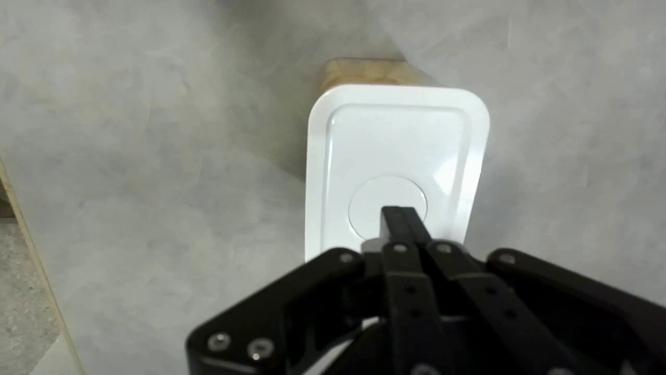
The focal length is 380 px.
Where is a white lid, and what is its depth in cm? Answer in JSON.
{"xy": [398, 136], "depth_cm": 22.7}
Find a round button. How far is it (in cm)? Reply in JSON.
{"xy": [389, 190], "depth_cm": 24.2}
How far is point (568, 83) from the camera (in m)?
0.370
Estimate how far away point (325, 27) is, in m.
0.343
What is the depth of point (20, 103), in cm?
37.0
